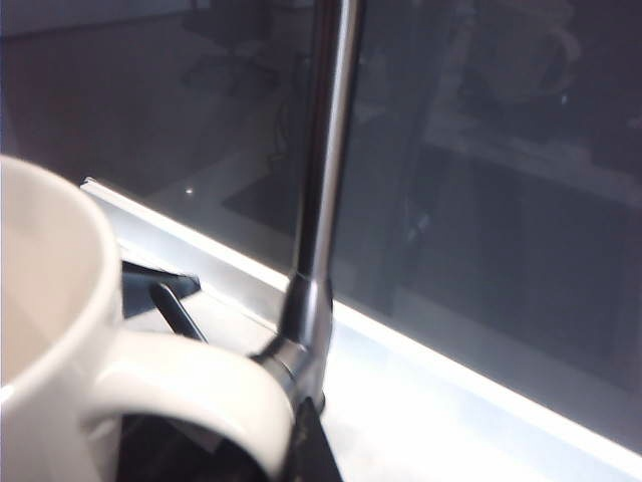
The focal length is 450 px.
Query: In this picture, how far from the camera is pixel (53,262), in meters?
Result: 0.107 meters
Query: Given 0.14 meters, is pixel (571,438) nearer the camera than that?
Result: no
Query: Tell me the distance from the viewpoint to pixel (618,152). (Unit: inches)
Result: 9.5 inches
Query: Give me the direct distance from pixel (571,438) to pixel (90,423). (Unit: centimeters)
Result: 33.8 centimeters
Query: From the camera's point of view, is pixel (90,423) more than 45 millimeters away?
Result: yes
